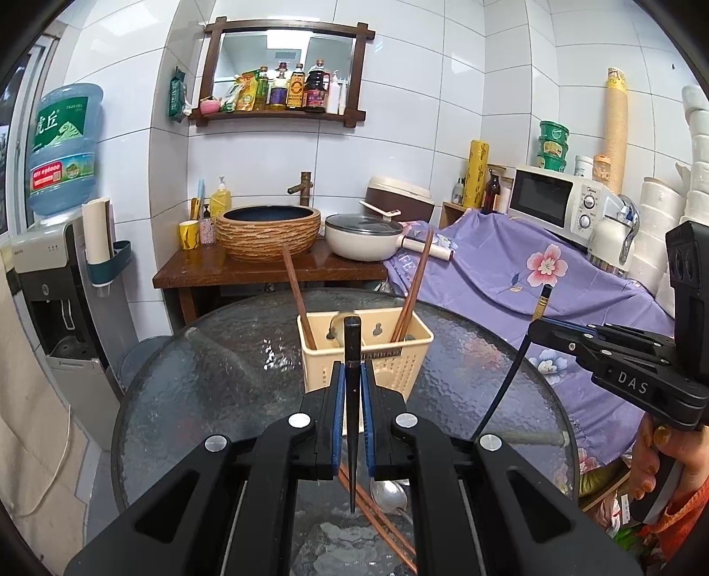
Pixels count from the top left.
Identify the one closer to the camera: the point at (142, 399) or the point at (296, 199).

The point at (142, 399).

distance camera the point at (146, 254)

706 millimetres.

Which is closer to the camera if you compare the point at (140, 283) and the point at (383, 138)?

The point at (140, 283).

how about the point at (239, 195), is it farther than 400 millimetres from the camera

Yes.

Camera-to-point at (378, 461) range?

64 millimetres.

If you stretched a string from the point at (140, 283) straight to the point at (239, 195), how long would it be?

576 millimetres.

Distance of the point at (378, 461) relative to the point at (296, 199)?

1227 millimetres.

